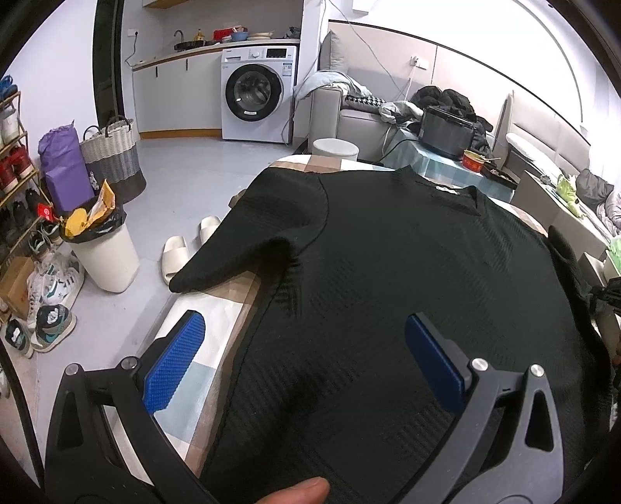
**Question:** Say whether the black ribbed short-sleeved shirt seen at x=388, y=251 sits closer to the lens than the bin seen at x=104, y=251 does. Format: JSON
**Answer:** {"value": true}

